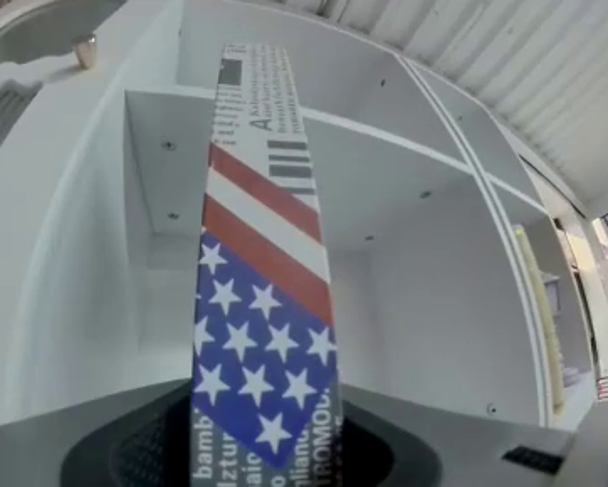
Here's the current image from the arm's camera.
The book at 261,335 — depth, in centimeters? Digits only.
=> 7.3
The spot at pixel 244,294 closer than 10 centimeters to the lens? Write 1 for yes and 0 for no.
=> 1
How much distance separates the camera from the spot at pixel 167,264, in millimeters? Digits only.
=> 315
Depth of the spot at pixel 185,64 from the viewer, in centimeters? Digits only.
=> 37.4
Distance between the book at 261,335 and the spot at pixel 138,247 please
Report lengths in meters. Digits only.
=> 0.248
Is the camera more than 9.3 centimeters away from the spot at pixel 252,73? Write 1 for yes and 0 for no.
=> 1
